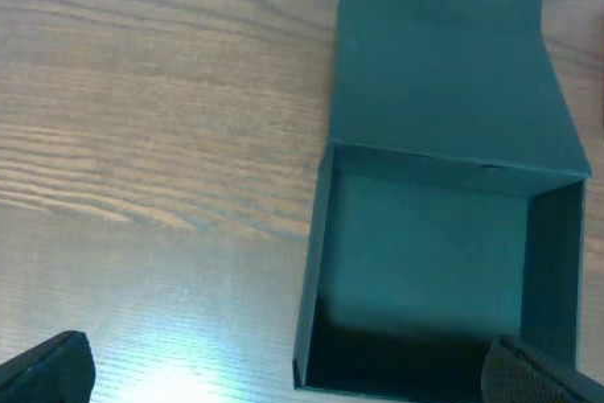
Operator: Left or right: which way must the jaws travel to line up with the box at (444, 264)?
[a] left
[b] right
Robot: b
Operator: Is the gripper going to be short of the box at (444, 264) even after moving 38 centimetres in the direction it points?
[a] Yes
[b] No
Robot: b
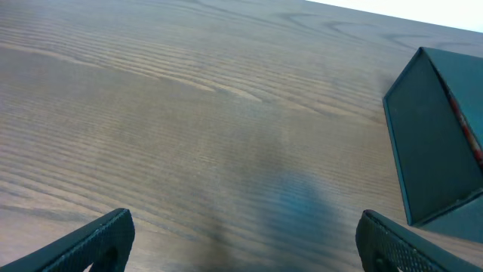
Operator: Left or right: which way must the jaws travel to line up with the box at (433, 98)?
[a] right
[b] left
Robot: a
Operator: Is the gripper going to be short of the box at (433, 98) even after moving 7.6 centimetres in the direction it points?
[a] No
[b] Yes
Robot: b
